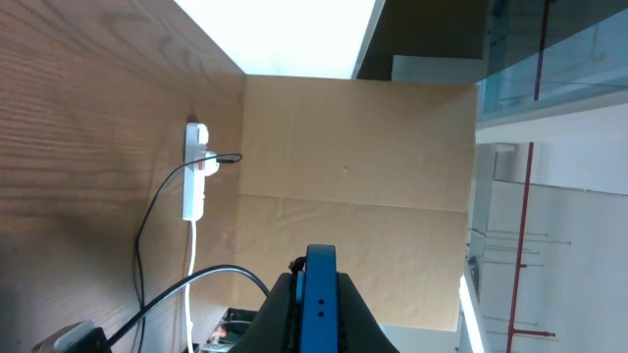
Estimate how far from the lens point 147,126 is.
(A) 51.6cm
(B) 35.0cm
A
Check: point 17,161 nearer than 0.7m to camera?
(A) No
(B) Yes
B
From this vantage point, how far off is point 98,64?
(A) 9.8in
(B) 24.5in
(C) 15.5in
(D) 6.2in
C
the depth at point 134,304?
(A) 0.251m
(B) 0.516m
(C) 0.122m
B
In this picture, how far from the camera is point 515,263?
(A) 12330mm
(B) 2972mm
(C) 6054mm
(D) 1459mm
B
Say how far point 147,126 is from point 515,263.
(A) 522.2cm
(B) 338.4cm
B
